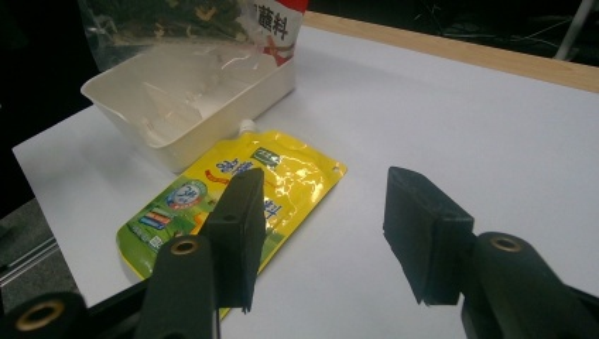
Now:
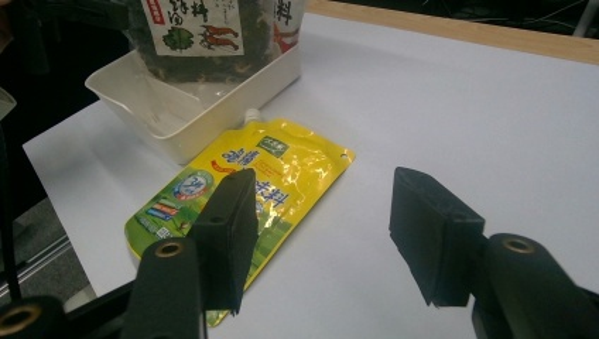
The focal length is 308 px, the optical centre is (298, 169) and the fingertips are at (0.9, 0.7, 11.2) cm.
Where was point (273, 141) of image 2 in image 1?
[267, 153]
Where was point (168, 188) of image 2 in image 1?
[162, 197]
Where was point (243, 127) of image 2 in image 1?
[238, 138]
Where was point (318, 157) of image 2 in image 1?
[311, 170]
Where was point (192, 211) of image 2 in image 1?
[186, 220]
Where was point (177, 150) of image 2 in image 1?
[171, 159]
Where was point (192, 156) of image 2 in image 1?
[187, 165]
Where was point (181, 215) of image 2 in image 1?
[174, 224]
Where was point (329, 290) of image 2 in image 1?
[321, 299]
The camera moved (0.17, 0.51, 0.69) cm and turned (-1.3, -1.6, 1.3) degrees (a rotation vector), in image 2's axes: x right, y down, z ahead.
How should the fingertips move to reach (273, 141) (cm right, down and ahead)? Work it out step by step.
Match in image 1: (267, 153)
Lens distortion: small
Without the rotation = (267, 153) rotated by (1.3, 1.6, -1.3) degrees = (275, 147)
Shift in y = 147 - 141 = 6 px, too small to triangulate
Estimated depth ≈ 32.2 cm
Right of the camera = (x - centre x) * depth / focal length = (273 - 298) * 32.2 / 308 = -2.6 cm
Down from the camera = (y - centre y) * depth / focal length = (141 - 169) * 32.2 / 308 = -2.9 cm
From the fingertips = (right, down, depth) - fingertips = (-2.6, -2.9, 32.2) - (0.9, 0.7, 11.2) = (-3.5, -3.6, 21.0) cm
If I closed now, would that point be between the fingertips? no
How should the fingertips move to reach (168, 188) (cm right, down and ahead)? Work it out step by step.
Match in image 1: (162, 197)
Lens distortion: small
Without the rotation = (162, 197) rotated by (1.3, 1.6, -1.3) degrees = (173, 193)
Shift in x = 173 - 168 = 5 px, too small to triangulate
Estimated depth ≈ 31.3 cm
Right of the camera = (x - centre x) * depth / focal length = (168 - 298) * 31.3 / 308 = -13.2 cm
Down from the camera = (y - centre y) * depth / focal length = (188 - 169) * 31.3 / 308 = 1.9 cm
From the fingertips = (right, down, depth) - fingertips = (-13.2, 1.9, 31.3) - (0.9, 0.7, 11.2) = (-14.1, 1.2, 20.1) cm
If I closed now, would that point be between the fingertips? no
